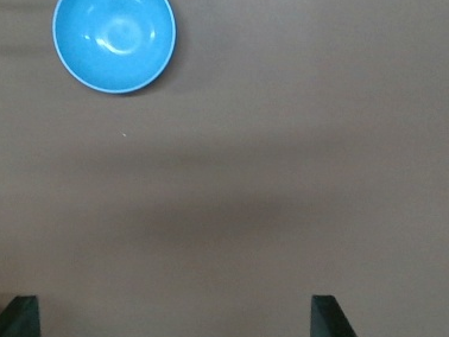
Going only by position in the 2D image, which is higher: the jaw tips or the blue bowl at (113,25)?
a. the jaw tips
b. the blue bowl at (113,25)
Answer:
b
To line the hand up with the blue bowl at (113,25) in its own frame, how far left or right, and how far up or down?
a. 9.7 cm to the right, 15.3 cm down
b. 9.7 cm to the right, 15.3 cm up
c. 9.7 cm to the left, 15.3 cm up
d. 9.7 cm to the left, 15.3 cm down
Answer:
c
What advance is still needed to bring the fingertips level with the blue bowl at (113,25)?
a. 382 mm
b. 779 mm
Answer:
a
